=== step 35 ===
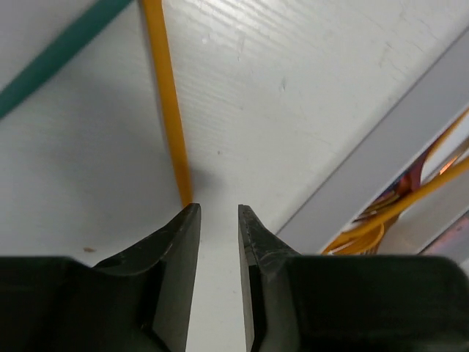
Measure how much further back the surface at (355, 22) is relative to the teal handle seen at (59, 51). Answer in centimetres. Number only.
3.1
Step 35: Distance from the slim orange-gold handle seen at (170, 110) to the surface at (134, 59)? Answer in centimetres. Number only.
2.8
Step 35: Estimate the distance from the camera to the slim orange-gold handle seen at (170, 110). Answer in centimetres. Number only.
14.4
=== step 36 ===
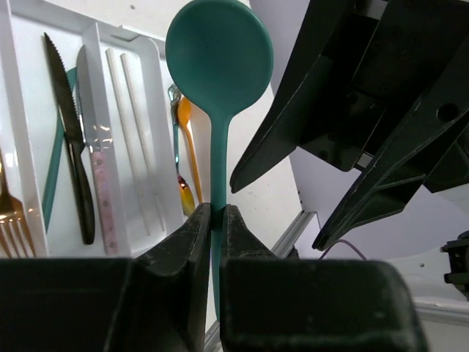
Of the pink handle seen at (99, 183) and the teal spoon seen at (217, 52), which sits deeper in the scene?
pink handle
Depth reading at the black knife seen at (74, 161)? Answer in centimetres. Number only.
29.7
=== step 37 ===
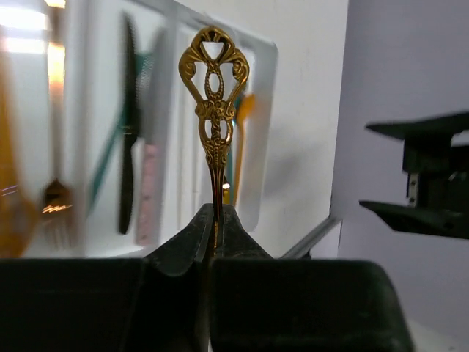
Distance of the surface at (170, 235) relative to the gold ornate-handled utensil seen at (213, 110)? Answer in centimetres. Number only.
25.9
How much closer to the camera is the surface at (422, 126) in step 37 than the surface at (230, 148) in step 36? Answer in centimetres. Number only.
25.1
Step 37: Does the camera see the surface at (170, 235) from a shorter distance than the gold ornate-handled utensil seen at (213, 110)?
No.
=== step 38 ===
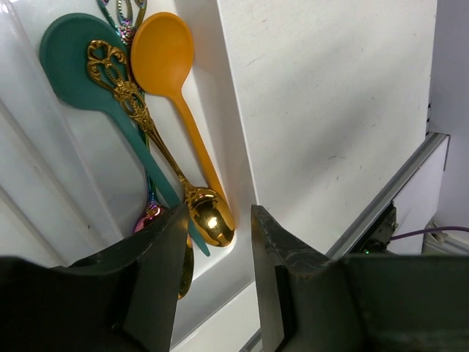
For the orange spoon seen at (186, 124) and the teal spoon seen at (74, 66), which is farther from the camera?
orange spoon
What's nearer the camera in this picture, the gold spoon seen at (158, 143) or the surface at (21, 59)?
surface at (21, 59)
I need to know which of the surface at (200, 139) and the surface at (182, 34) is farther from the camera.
surface at (200, 139)
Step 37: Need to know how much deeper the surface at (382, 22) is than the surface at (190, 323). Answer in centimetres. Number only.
56.8
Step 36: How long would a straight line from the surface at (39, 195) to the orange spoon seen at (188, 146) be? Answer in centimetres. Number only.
22.4
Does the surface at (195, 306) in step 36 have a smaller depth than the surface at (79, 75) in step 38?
Yes.
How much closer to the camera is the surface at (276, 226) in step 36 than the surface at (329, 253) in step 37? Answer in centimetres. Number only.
16.9
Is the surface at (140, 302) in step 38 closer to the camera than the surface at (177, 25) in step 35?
Yes.
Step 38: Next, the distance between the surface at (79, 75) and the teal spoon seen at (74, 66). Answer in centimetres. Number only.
0.5
